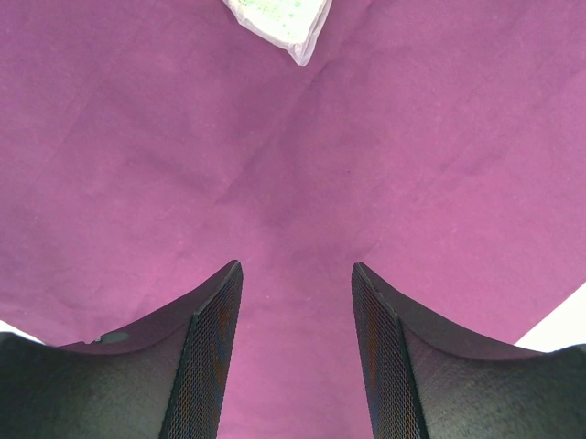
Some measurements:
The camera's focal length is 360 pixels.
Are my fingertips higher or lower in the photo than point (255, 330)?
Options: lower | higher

higher

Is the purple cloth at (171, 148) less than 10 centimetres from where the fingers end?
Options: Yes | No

No

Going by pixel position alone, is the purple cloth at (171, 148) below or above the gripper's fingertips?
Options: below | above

above

